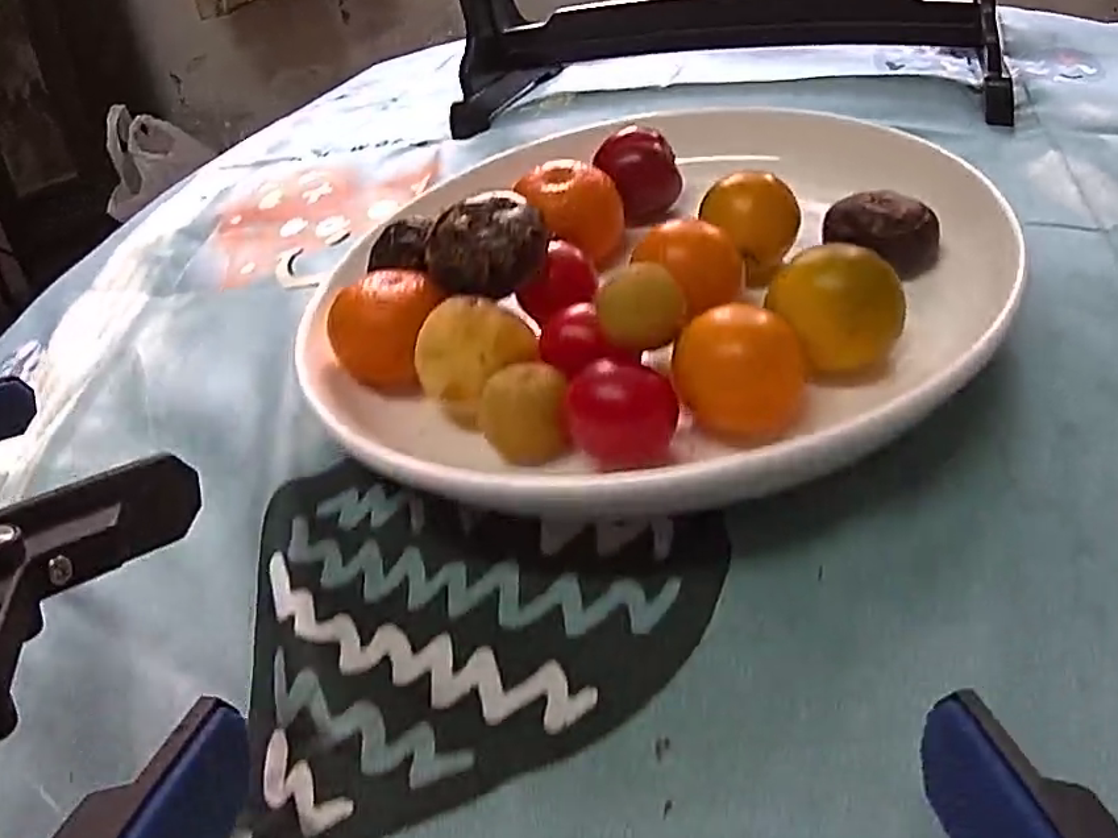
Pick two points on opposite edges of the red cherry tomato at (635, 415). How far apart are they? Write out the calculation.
Actual size: about 3.0 cm
Endpoints: (564, 415), (678, 415)
Size in the image = 678 - 564 = 114 px
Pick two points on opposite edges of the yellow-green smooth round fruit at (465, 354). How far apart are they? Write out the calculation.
Actual size: about 3.5 cm
Endpoints: (428, 396), (505, 310)
Size in the image = sqrt((505 - 428)^2 + (396 - 310)^2) = 115 px
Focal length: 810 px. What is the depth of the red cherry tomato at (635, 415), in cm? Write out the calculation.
Distance = focal length * actual size / size in the image = 810 * 3.0 / 114 = 21.3 cm
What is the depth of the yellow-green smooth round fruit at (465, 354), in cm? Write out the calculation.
Distance = focal length * actual size / size in the image = 810 * 3.5 / 115 = 24.7 cm
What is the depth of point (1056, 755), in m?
0.143
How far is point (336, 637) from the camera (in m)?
0.215
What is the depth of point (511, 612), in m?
0.210
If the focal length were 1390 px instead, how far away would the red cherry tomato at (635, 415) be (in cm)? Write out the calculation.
Distance = focal length * actual size / size in the image = 1390 * 3.0 / 114 = 36.6 cm
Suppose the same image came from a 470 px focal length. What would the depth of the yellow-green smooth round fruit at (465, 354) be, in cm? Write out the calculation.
Distance = focal length * actual size / size in the image = 470 * 3.5 / 115 = 14.3 cm
